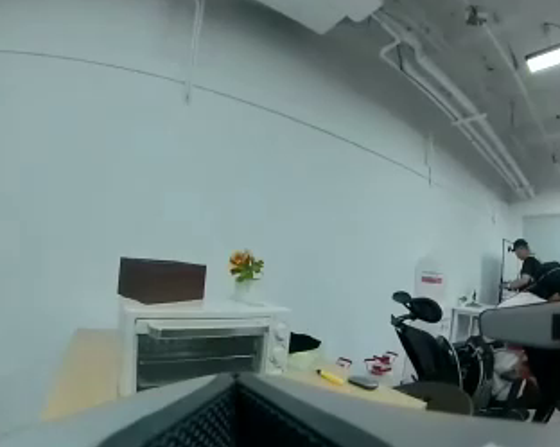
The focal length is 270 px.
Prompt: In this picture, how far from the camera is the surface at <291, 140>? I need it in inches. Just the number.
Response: 72.0

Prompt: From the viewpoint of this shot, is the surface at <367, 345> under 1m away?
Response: Nope

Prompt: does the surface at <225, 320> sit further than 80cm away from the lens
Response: Nope

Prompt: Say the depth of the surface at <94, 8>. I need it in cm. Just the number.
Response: 116.9

